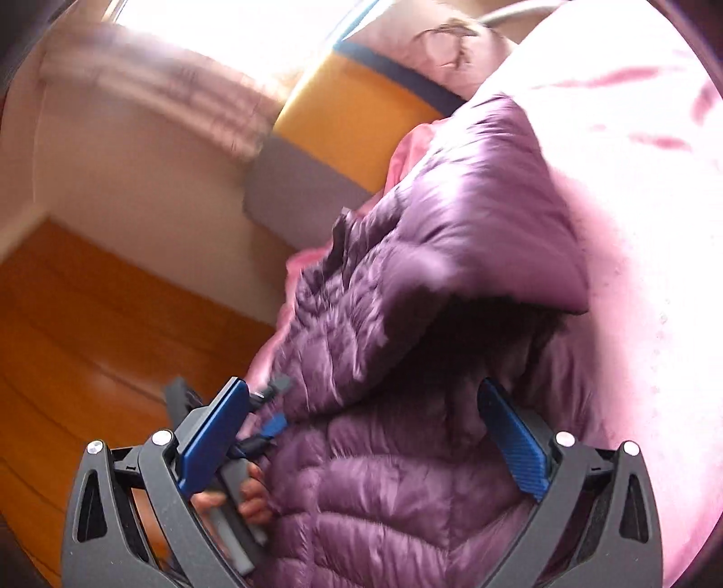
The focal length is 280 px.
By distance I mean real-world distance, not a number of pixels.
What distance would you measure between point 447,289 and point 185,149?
1466 mm

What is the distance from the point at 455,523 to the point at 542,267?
0.122m

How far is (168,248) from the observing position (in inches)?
53.66

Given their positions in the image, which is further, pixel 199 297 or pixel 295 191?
pixel 199 297

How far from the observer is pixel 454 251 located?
0.092 metres

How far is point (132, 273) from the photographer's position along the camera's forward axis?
1.331 metres

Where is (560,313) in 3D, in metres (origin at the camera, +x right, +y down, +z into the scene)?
(0.095, 0.005, 0.110)

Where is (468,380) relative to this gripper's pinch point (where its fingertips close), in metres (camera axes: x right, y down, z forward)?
(0.055, 0.004, 0.007)

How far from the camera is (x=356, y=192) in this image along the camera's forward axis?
93.8 cm

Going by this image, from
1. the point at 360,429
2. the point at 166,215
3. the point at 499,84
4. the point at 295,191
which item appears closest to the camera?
the point at 360,429

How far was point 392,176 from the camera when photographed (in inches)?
31.57

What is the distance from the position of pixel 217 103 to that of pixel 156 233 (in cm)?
88.4

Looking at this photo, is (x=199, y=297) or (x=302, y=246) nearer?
(x=302, y=246)

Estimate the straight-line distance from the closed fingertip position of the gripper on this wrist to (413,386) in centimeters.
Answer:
5.6

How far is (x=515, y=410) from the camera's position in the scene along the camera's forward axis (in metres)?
0.083

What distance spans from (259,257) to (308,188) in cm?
65.8

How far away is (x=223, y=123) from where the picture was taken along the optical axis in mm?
888

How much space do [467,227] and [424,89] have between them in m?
0.896

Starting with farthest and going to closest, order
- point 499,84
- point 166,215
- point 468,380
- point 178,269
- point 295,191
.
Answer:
1. point 178,269
2. point 166,215
3. point 295,191
4. point 499,84
5. point 468,380

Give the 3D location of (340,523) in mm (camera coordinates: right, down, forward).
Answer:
(-16, 152, 147)

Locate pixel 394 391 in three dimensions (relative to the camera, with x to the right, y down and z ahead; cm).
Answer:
(2.2, 6.1, 18.6)

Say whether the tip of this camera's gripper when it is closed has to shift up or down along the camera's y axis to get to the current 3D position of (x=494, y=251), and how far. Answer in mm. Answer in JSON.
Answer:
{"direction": "up", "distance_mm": 55}

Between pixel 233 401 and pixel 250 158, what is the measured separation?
1.230 metres

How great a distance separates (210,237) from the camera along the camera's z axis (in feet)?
4.453

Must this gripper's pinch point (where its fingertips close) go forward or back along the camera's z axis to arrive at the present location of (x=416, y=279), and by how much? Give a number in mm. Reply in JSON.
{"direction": "back", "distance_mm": 30}

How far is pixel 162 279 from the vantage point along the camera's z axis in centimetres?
148.5

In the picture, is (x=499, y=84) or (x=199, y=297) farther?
(x=199, y=297)
